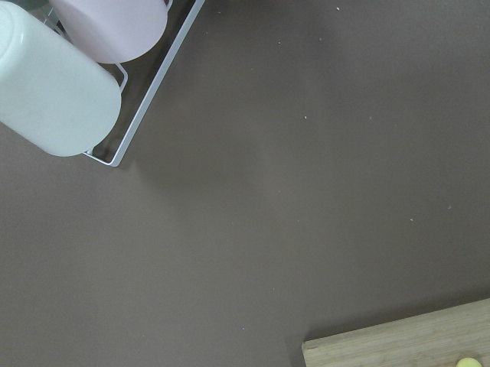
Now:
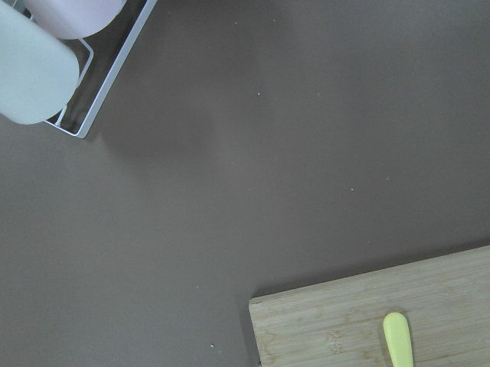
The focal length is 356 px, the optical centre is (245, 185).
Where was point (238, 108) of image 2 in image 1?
[283, 133]
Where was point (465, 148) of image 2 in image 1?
out of view
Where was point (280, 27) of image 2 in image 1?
[327, 46]
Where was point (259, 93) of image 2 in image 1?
[305, 117]
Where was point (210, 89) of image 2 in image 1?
[252, 112]
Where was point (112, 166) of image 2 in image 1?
[148, 196]
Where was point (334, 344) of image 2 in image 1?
out of view
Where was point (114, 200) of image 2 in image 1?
[150, 233]
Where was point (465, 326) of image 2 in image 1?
out of view
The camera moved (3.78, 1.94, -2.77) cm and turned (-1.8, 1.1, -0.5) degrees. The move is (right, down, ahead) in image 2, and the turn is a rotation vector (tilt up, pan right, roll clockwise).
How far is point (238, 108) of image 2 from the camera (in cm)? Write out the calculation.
In image 1: (283, 133)
Lens distortion: small
With the camera's turn undone = (283, 133) rotated by (1.8, -1.1, 0.5) degrees = (277, 122)
Parallax in x = 277 - 238 = 39 px
Pixels from centre = 277 - 245 = 32 px
Depth = (focal length * move right - pixels from centre * move ahead) / parallax = (356 * 3.78 - 32 * (-2.77)) / 39 = (1345.68 - (-88.64)) / 39 = 1434.32 / 39 = 36.8 cm
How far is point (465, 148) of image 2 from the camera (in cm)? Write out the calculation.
In image 1: out of view, so can't triangulate
Estimated depth ~ 35.0 cm
